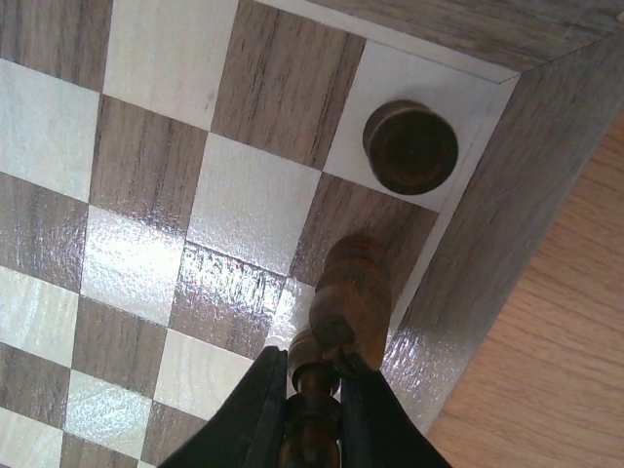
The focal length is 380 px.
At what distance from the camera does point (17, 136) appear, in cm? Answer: The distance between the lens and point (17, 136) is 10.3cm.
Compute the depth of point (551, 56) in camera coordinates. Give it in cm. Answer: The camera sees point (551, 56) at a depth of 7.8cm.
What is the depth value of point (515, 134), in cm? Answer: The camera sees point (515, 134) at a depth of 8.4cm.
